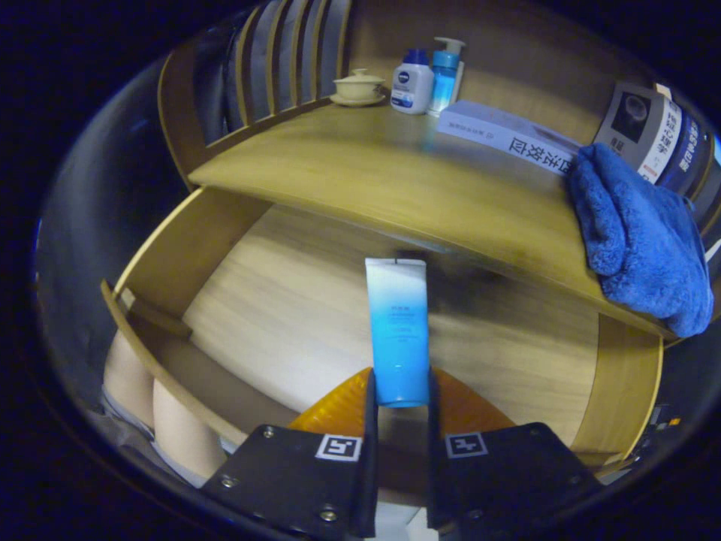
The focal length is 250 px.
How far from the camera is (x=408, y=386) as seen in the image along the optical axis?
4.83 inches

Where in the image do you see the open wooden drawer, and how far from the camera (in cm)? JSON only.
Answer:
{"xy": [293, 300], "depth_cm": 23.5}

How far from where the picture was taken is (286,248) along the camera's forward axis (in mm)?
272

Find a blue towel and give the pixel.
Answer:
[638,233]

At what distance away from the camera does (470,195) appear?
0.497ft

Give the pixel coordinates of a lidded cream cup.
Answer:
(358, 86)

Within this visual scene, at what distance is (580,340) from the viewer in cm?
17.7

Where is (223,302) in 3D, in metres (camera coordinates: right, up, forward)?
(-0.153, -0.037, 0.239)

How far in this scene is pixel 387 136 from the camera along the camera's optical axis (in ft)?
0.705

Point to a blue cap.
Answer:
[415, 56]

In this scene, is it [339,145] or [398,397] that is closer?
[398,397]

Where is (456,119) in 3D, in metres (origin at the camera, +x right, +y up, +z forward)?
(0.093, 0.190, 0.203)

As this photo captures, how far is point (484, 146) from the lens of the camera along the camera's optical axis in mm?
207

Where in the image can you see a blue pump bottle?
(446, 75)

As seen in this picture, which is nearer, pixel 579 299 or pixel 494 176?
pixel 579 299

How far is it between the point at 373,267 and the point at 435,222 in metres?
0.048

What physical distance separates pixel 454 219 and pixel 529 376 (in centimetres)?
18.5

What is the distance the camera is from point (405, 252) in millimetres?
254

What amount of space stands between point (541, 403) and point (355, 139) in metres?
0.347

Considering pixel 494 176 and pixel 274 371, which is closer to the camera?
pixel 494 176

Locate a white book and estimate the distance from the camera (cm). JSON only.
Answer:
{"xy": [502, 135], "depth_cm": 18.9}

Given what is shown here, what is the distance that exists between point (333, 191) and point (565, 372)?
0.940 feet

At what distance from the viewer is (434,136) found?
0.217 m
